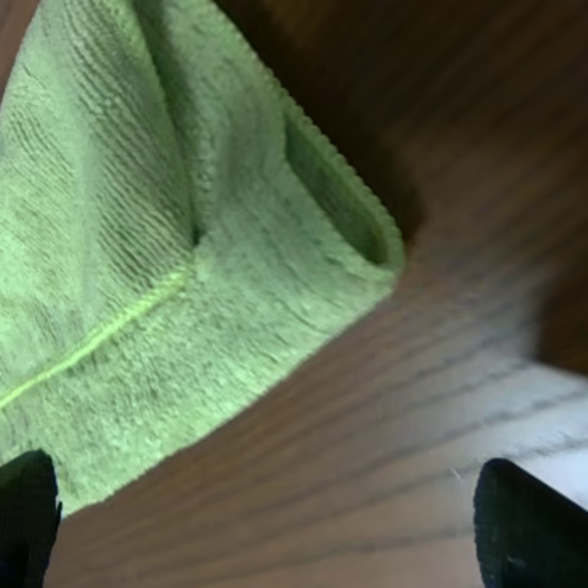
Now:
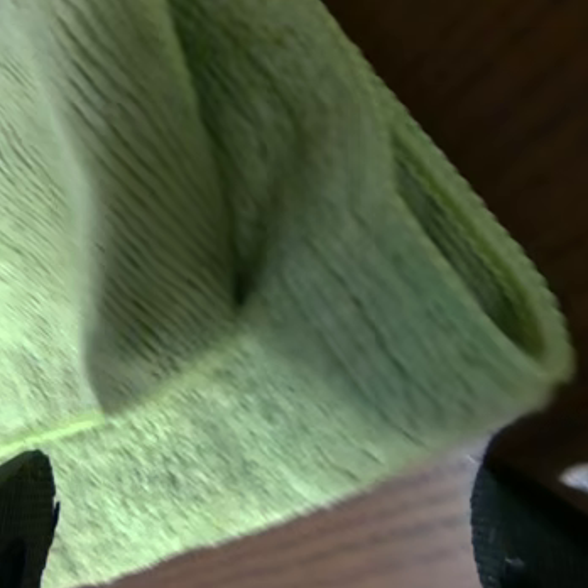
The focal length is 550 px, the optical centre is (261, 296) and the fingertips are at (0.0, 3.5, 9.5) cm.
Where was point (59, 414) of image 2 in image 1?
[65, 347]
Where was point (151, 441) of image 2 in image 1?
[138, 367]
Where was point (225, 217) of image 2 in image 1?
[185, 182]
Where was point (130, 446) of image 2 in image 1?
[122, 374]
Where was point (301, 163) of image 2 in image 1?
[233, 145]
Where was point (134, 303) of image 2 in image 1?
[119, 234]
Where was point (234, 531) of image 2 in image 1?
[197, 425]
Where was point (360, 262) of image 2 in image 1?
[265, 204]
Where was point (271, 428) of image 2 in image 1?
[219, 332]
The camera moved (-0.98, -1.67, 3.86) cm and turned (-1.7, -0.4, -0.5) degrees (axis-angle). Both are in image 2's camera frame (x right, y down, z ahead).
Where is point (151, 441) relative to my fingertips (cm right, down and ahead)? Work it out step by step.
In image 1: (138, 367)
Lens distortion: small
Corrected for the turn = (138, 367) rotated by (1.7, 0.4, 0.5) degrees = (142, 349)
Parallax in y = 349 − 441 = -92 px
Pixels from centre = 349 − 296 = 53 px
Depth = (focal length × move down − pixels from centre × move ahead) ÷ parallax = (550 × (-1.67) − 53 × 3.86) ÷ (-92) = (-918.5 − 204.58) ÷ (-92) = -1123.08 ÷ (-92) = 12.2 cm
Right of the camera = (x − centre x) × depth ÷ focal length = (151 − 261) × 12.2 ÷ 550 = -2.4 cm
Down from the camera = (y − centre y) × depth ÷ focal length = (441 − 296) × 12.2 ÷ 550 = 3.2 cm
From the fingertips = (right, down, depth) − fingertips = (-2.4, 3.2, 12.2) − (0.0, 3.5, 9.5) = (-2.4, -0.3, 2.7) cm
Between the fingers? no
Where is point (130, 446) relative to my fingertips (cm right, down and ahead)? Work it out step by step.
In image 1: (122, 374)
Lens distortion: small
Corrected for the turn = (122, 374) rotated by (1.7, 0.4, 0.5) degrees = (126, 356)
Parallax in y = 356 − 446 = -90 px
Pixels from centre = 356 − 296 = 60 px
Depth = (focal length × move down − pixels from centre × move ahead) ÷ parallax = (550 × (-1.67) − 60 × 3.86) ÷ (-90) = (-918.5 − 231.6) ÷ (-90) = -1150.1 ÷ (-90) = 12.8 cm
Right of the camera = (x − centre x) × depth ÷ focal length = (130 − 261) × 12.8 ÷ 550 = -3.0 cm
Down from the camera = (y − centre y) × depth ÷ focal length = (446 − 296) × 12.8 ÷ 550 = 3.5 cm
From the fingertips = (right, down, depth) − fingertips = (-3.0, 3.5, 12.8) − (0.0, 3.5, 9.5) = (-3.0, 0.0, 3.3) cm
Between the fingers? no
